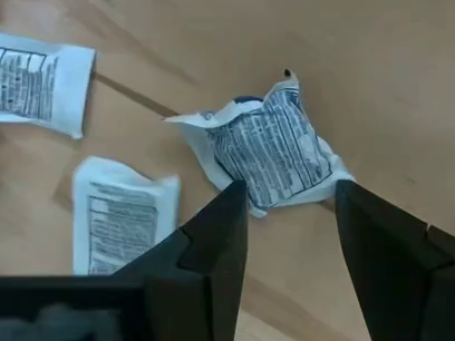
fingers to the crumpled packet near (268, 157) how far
16 mm
